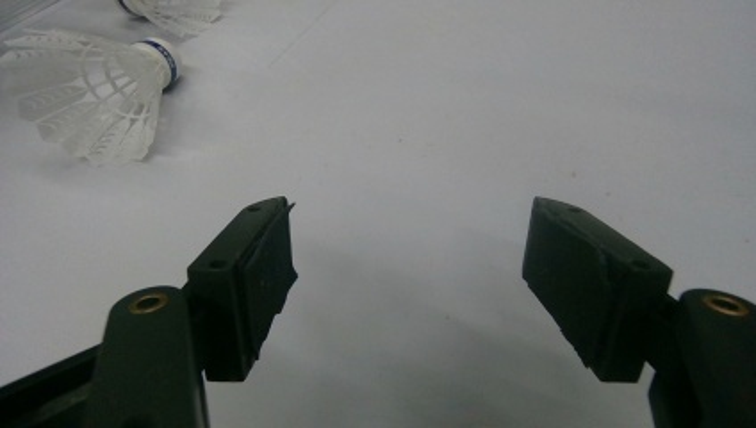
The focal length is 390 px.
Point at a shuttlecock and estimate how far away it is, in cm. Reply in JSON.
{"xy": [98, 88], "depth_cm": 19.8}
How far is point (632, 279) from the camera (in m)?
0.07
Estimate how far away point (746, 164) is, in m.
0.15
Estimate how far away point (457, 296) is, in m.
0.13
